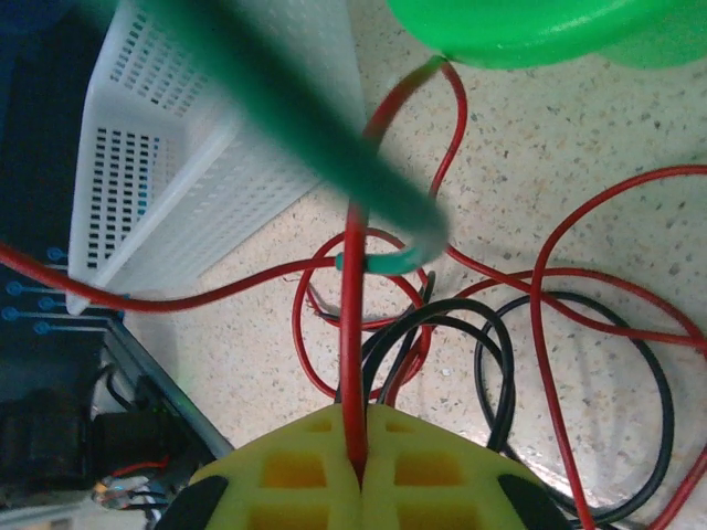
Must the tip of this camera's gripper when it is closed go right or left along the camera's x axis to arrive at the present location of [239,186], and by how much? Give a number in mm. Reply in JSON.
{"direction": "left", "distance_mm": 69}

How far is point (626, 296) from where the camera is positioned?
15.6 cm

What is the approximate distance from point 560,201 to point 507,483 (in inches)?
5.74

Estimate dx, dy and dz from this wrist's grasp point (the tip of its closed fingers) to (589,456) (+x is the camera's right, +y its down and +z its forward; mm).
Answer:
(86, 35, 66)

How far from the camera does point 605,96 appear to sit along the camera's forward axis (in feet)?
0.560

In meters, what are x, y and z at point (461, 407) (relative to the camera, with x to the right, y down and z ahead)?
(0.049, 0.064, 0.201)

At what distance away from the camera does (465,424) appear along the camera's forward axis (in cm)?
19.8

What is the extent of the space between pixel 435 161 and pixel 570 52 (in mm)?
140

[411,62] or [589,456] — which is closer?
[589,456]

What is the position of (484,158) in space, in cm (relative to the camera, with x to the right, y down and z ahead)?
(6.3, -5.4, 20.9)

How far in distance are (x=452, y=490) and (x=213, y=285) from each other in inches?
15.04

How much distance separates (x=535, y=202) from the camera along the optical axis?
187 millimetres

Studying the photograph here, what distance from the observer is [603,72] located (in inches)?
6.78

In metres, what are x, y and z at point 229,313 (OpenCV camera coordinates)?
(-0.111, 0.038, 0.381)

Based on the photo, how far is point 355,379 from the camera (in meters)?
0.070

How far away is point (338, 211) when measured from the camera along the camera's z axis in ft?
0.943

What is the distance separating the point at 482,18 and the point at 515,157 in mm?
104

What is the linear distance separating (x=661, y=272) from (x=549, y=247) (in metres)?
0.038

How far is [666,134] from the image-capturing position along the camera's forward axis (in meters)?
0.154

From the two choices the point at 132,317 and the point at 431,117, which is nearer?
the point at 431,117

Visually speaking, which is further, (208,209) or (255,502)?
(208,209)

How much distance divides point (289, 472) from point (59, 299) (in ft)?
2.297

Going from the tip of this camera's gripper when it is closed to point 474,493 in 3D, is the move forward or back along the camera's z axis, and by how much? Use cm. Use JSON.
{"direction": "back", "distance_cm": 3.3}

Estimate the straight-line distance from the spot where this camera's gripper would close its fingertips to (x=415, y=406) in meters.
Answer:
0.135

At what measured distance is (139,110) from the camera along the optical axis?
47.4cm

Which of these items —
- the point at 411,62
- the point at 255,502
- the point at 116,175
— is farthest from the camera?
the point at 116,175

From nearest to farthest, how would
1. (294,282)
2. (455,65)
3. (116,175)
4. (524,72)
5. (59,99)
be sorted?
(524,72)
(455,65)
(294,282)
(116,175)
(59,99)
